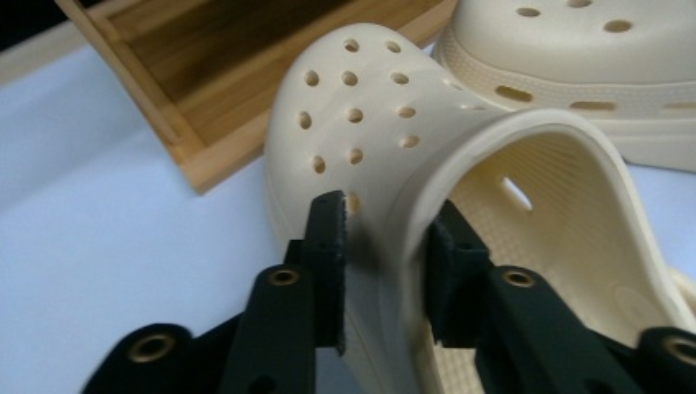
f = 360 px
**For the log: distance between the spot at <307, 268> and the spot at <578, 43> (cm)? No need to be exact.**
16 centimeters or so.

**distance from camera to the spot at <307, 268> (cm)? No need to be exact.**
Depth: 7 centimeters.

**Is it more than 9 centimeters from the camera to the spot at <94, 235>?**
Yep.

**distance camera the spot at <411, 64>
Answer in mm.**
Estimated at 145 millimeters.

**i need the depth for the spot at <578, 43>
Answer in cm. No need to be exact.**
It's about 15 centimeters away.

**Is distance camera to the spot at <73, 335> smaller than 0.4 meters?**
Yep.

